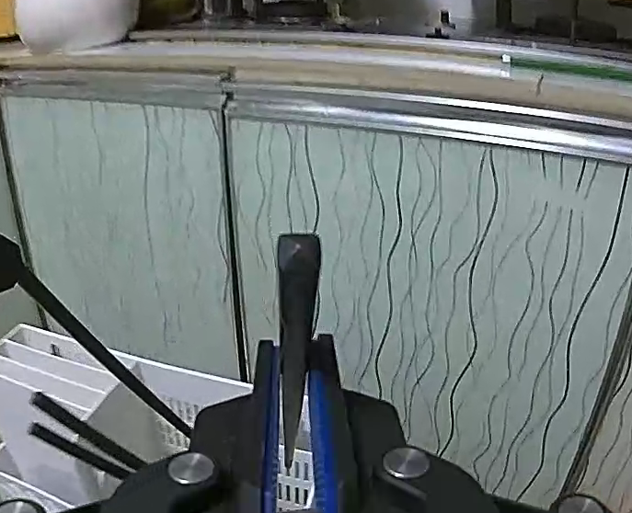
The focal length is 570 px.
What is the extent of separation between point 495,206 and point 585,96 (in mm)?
134

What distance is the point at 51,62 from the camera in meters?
0.689

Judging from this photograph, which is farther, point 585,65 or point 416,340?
point 416,340

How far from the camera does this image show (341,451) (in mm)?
88

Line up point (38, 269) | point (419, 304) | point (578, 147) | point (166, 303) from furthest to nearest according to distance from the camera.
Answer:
point (38, 269) > point (166, 303) > point (419, 304) > point (578, 147)

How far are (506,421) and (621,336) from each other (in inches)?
6.86

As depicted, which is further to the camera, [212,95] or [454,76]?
[212,95]

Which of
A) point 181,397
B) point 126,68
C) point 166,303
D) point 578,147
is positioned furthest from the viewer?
point 166,303

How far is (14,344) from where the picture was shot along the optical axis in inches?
13.62

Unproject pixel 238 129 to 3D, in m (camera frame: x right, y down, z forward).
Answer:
(-0.084, -0.138, 0.601)

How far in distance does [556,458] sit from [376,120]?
1.415 feet

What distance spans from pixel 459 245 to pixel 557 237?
0.098 metres

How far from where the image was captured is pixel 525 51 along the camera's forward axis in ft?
1.706

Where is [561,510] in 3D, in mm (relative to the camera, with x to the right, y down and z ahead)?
(36, 37, 71)

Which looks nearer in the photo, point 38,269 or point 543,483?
point 543,483

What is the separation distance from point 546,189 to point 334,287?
0.854 ft

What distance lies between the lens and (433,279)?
0.570 m

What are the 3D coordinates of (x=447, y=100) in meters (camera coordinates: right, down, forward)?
(0.119, -0.139, 0.487)

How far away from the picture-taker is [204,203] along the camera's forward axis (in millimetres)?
667

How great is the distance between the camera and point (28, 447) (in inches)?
13.19

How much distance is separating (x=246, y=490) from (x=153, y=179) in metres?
0.651

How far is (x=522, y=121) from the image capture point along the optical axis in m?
0.464

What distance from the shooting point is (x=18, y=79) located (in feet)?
2.421
